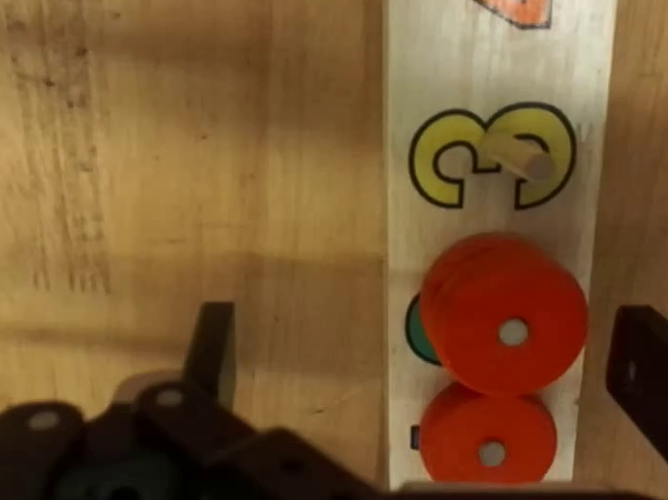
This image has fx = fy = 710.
the spot at x=274, y=256 z distance from camera ... 0.194 m
distance from camera to the pale board @ x=490, y=67 ... 0.178 m
the blocks @ x=502, y=311 z distance from camera ... 0.168 m
the spot at x=0, y=399 depth estimate ... 0.202 m
the spot at x=219, y=381 to the spot at x=558, y=306 dist ... 0.084 m
the spot at x=558, y=306 distance to camera ... 0.167 m
